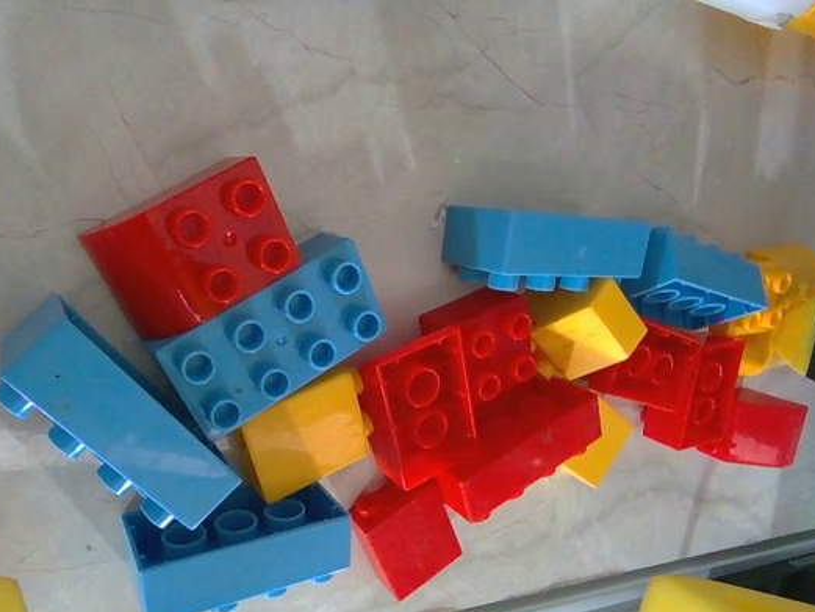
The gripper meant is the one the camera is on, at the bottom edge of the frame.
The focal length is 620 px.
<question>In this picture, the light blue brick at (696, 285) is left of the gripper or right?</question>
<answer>Right</answer>
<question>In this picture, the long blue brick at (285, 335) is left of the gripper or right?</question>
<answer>Left</answer>
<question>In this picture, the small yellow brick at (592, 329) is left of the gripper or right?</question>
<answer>Right</answer>
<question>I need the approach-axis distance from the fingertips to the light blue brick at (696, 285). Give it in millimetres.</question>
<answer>~146 mm</answer>
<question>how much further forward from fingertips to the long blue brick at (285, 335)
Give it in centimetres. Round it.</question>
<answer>~9 cm</answer>
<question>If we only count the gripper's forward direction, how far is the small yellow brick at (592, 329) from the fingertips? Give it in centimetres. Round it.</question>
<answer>~13 cm</answer>
